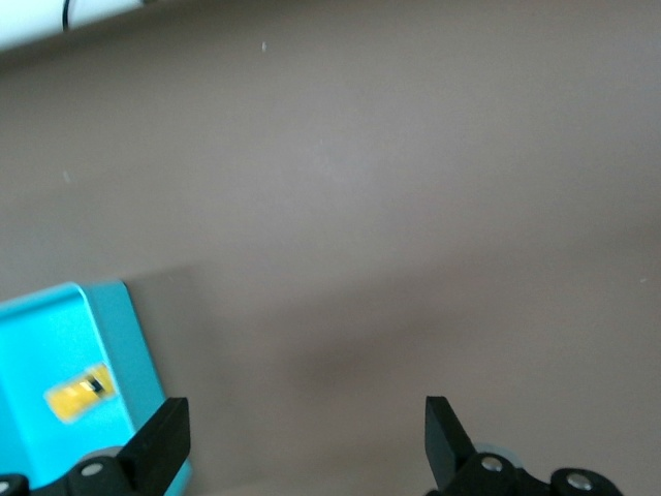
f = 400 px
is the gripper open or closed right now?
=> it's open, with a wide gap between the two black fingers.
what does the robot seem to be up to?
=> it looks like a pick-and-place job involving a small yellow item and a blue bin, though it's not clear if the item is going in or coming out.
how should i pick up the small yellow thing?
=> lower in from above and pinch it gently by its sides, keeping the fingers clear of the walls around it.
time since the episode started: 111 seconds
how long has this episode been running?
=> it's been running for 111 seconds.
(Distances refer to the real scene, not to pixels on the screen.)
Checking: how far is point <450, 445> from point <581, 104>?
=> 55.9 cm
